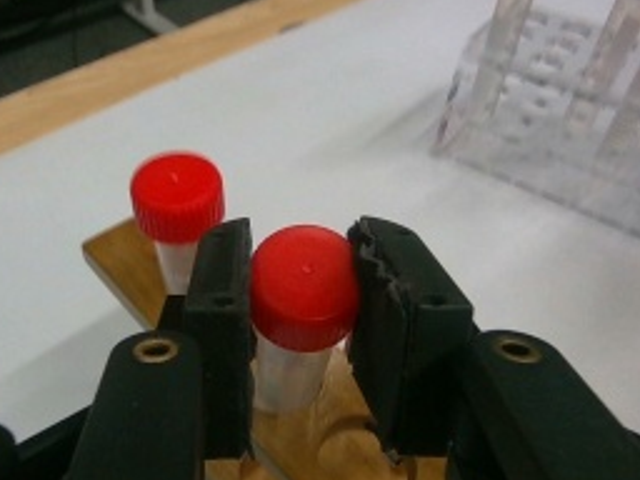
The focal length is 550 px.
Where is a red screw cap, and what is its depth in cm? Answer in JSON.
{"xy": [306, 288], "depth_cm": 8.7}
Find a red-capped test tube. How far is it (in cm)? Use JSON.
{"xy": [518, 3], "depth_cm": 26.6}
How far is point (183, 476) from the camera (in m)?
0.051
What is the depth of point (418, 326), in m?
0.072
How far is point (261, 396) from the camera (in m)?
0.126
